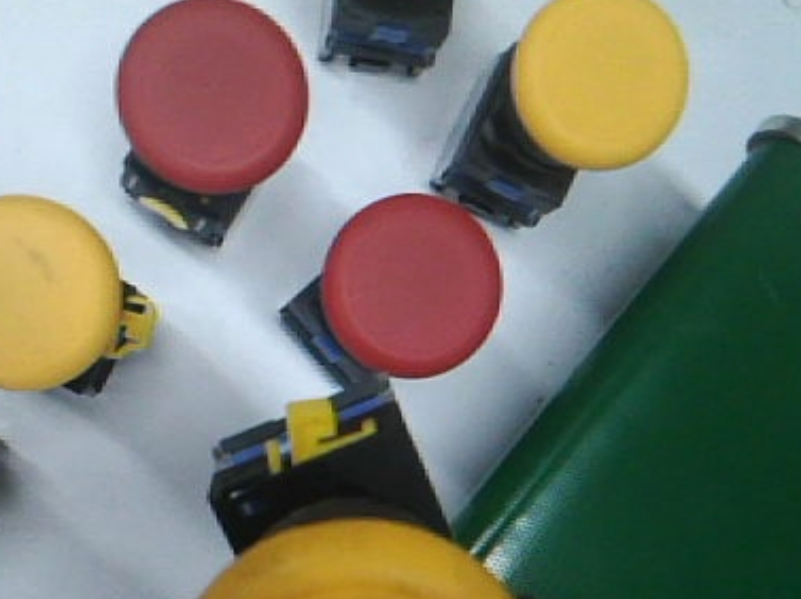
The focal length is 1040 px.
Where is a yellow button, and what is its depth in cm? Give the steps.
Location: (602, 60)
Edge pixels: (513, 76), (687, 76)
Apparent span = 687 - 513 = 174 px
True span ≈ 3.8 cm
Distance = focal length · true span / apparent span = 1040 · 3.8 / 174 = 22.7 cm
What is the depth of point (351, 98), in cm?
28.7
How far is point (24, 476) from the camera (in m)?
0.279
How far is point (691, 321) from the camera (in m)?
0.233
